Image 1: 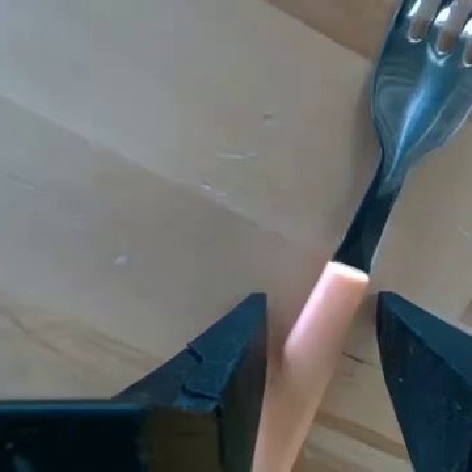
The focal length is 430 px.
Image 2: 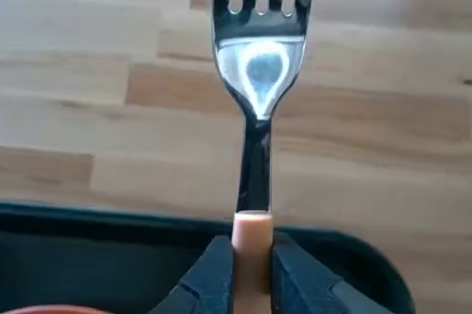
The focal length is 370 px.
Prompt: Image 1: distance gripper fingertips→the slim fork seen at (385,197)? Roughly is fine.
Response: Roughly 0.03 m.

